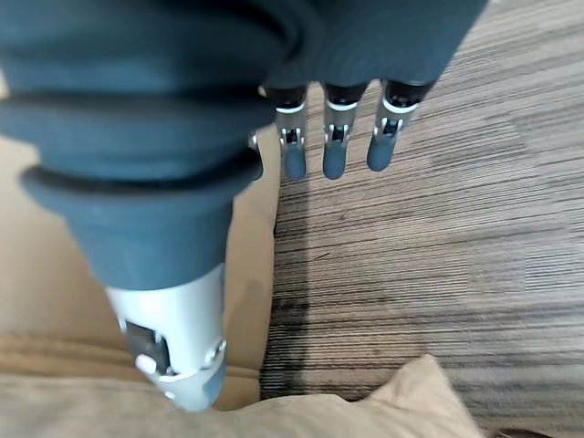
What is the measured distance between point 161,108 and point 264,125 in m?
0.026

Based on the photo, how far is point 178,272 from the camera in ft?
0.232

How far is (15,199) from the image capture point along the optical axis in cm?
14.9

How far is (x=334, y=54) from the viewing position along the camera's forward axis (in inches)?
2.61

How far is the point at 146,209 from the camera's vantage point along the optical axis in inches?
2.17

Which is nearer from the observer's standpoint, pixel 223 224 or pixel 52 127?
pixel 52 127

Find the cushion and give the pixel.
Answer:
(411, 401)

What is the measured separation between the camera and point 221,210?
67 mm

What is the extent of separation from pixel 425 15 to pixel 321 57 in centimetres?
2.2

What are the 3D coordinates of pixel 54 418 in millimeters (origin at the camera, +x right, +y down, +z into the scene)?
(-92, 76, 117)

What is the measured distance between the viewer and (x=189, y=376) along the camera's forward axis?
0.314 feet

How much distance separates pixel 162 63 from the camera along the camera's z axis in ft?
0.140

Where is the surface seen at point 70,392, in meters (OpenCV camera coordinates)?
(-0.091, 0.070, 0.126)

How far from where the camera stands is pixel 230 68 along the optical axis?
5.1 centimetres

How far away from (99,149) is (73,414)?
0.132 metres

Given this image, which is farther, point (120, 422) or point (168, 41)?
point (120, 422)

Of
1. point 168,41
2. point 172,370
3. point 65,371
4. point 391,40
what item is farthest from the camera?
point 65,371
